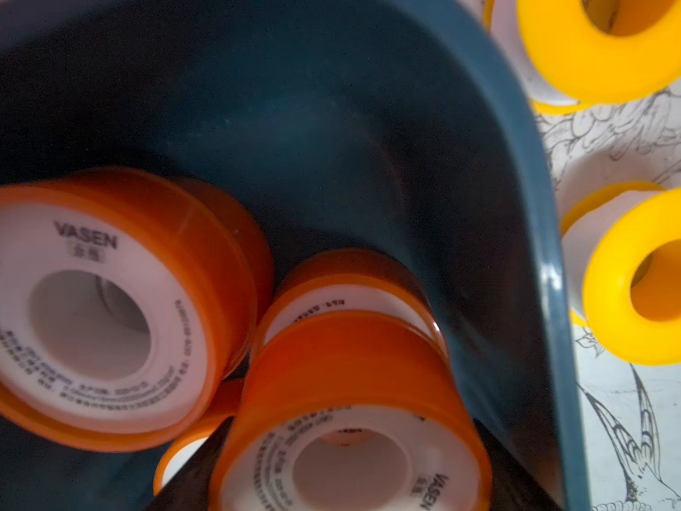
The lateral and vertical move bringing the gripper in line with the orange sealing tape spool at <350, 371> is 0.0 inches left and 1.7 inches up.
